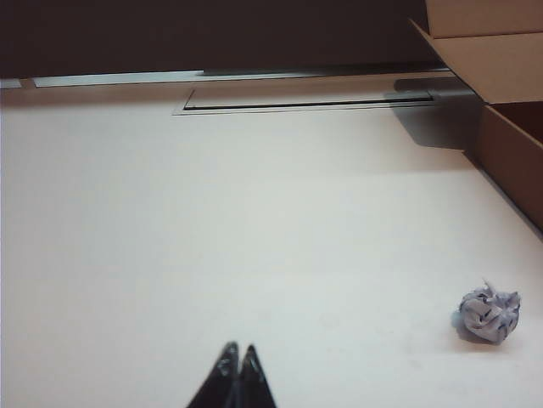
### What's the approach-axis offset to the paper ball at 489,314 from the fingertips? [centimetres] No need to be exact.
11 centimetres.

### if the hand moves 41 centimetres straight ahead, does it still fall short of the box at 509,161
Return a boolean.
False

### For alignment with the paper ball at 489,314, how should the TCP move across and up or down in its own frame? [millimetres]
135 millimetres right; 91 millimetres down.

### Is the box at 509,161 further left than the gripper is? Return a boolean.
False

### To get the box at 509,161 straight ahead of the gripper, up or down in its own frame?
Down.

